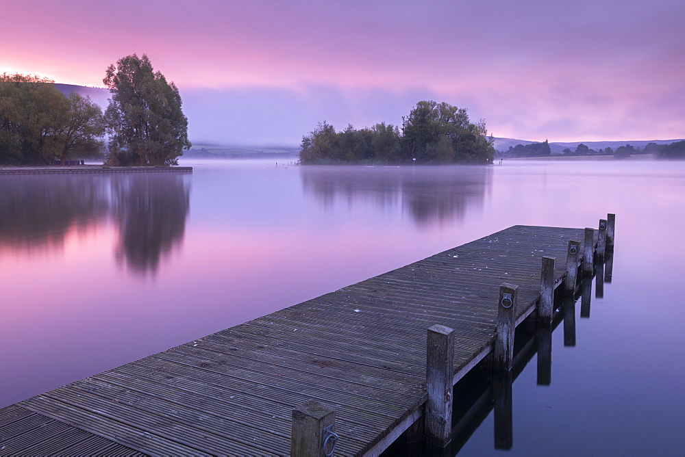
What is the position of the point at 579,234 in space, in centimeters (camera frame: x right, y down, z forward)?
(710, 17, 1520)

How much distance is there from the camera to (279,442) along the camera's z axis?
370cm

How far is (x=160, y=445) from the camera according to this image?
3650mm

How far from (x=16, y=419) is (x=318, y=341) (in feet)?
9.70

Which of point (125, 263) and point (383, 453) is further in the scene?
point (125, 263)

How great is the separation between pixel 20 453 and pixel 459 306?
5.50 metres

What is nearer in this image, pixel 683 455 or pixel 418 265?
pixel 683 455

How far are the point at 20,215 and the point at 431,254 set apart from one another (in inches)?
688

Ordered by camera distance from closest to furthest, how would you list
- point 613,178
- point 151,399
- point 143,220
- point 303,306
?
1. point 151,399
2. point 303,306
3. point 143,220
4. point 613,178

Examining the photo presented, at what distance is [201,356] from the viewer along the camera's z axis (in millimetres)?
5316

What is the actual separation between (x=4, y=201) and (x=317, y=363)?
1096 inches

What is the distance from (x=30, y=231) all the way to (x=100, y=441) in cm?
1665

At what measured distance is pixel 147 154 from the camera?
214 feet

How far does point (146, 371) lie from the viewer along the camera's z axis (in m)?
4.94

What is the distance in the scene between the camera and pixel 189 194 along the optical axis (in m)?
34.9

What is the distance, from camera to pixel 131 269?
12.4 meters

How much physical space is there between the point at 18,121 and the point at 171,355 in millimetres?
63240

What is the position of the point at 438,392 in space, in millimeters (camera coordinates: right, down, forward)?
(848, 1446, 4480)

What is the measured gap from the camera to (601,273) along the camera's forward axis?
1346 centimetres

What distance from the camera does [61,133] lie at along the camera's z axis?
202 feet

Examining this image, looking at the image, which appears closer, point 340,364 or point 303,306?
point 340,364

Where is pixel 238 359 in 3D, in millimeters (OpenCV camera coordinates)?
(-1069, 1351, 5238)

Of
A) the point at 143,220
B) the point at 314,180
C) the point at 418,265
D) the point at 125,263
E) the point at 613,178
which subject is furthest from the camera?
the point at 613,178
